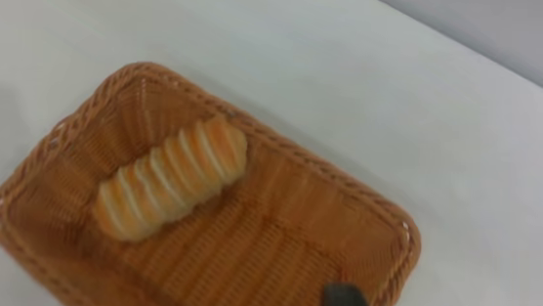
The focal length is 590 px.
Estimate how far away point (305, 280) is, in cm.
51.4
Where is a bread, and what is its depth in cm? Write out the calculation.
Pixel: (167, 181)
Edge pixels: (99, 226), (243, 134)
Apparent span = √((243 - 99)² + (226 - 134)²) = 171 px
Physical span ≈ 14.5 cm
Depth = focal length · physical span / apparent span = 590 · 14.5 / 171 = 50.0 cm
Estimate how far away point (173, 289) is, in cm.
51.2
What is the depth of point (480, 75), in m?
0.624
